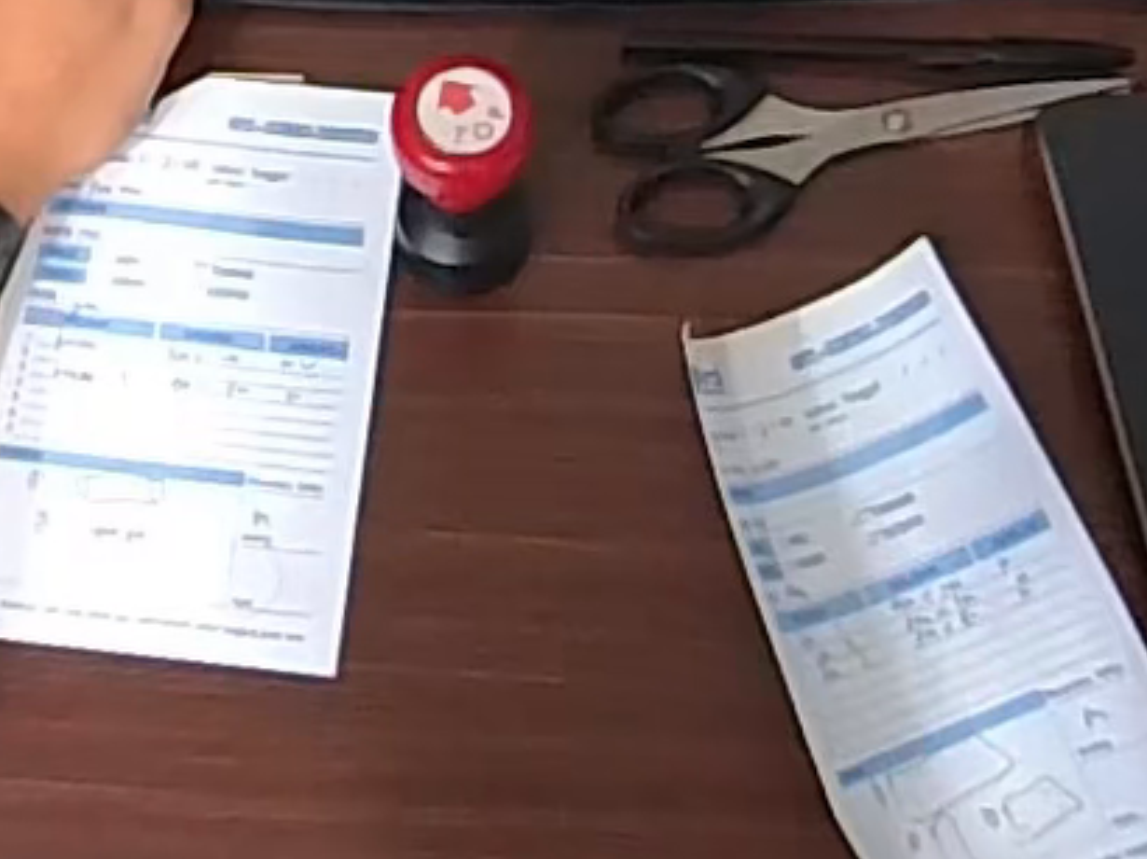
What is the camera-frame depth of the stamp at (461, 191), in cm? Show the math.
Edges: (461, 57), (461, 296)
Real span across the view: about 6.2 cm
Span in the image = 296 - 57 = 239 px
Focal length: about 1610 px
Depth = focal length * real span / span in the image = 1610 * 6.2 / 239 = 41.8 cm
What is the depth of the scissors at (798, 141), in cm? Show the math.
Edges: (609, 91), (1131, 88)
Real span across the view: about 15.0 cm
Span in the image = sqrt((1131 - 609)^2 + (91 - 88)^2) = 522 px
Depth = focal length * real span / span in the image = 1610 * 15.0 / 522 = 46.3 cm
